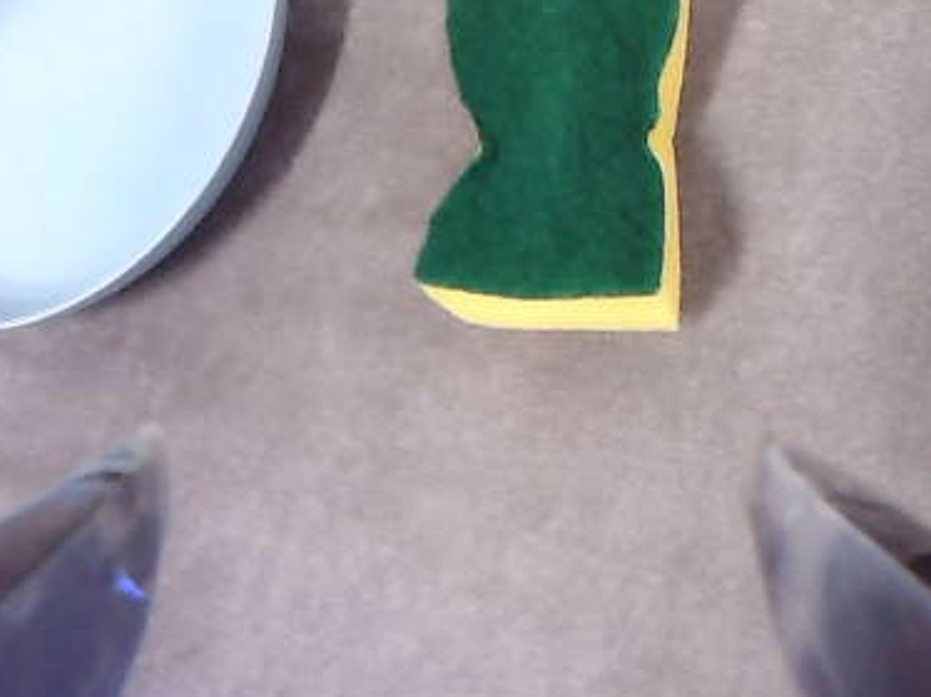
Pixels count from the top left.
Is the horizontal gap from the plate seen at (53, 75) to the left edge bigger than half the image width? No.
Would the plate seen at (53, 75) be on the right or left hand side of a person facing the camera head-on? Right.
